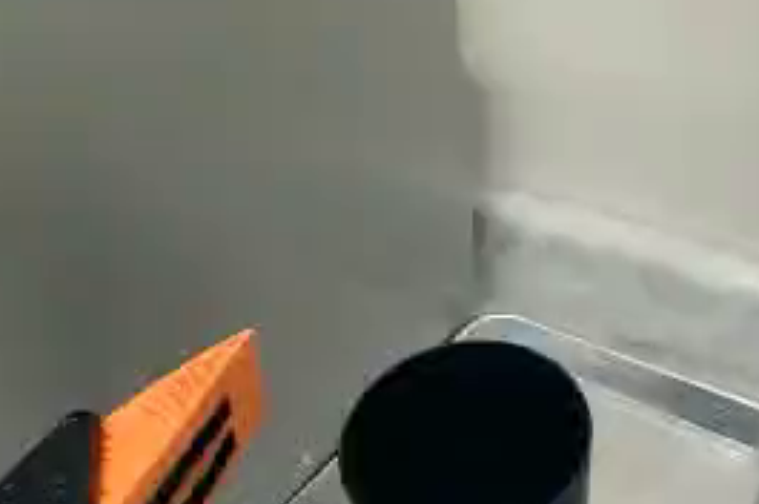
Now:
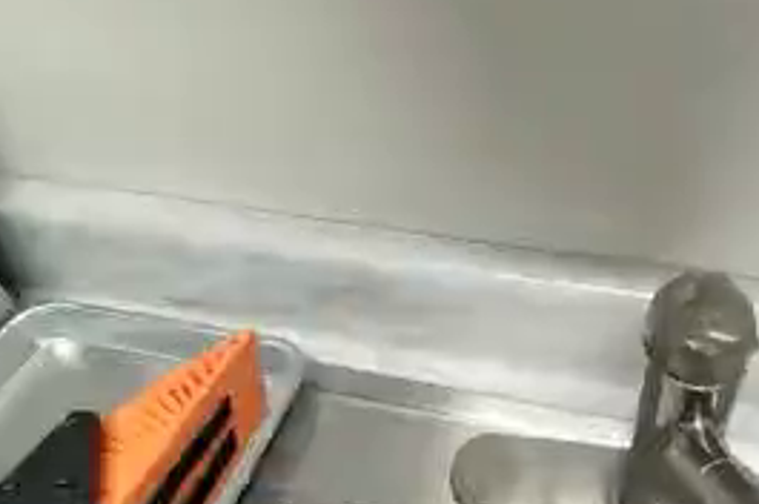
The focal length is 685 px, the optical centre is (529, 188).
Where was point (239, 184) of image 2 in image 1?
[754, 226]
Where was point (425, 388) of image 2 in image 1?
out of view
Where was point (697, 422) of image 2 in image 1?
out of view
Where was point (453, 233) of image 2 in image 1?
out of view
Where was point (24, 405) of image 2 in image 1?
hidden
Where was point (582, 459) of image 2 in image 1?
out of view
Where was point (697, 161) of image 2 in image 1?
out of view
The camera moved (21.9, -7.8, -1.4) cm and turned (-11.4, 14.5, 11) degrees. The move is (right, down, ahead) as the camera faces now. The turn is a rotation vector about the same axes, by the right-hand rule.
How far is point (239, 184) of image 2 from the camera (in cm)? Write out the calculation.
Match in image 1: (754, 226)
Lens distortion: small
Without the rotation = (754, 226) rotated by (11.4, -14.5, -11) degrees = (565, 65)
Disparity in x = 565 - 239 = 326 px
Pixels from centre = 565 - 529 = 36 px
Depth = (focal length * move right - pixels from centre * move ahead) / disparity = (685 * 21.9 - 36 * (-1.4)) / 326 = (15001.5 - (-50.4)) / 326 = 15051.9 / 326 = 46.2 cm
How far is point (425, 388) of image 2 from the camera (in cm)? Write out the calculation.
Match in image 1: out of view, so can't triangulate
Estimated depth ≈ 47.5 cm
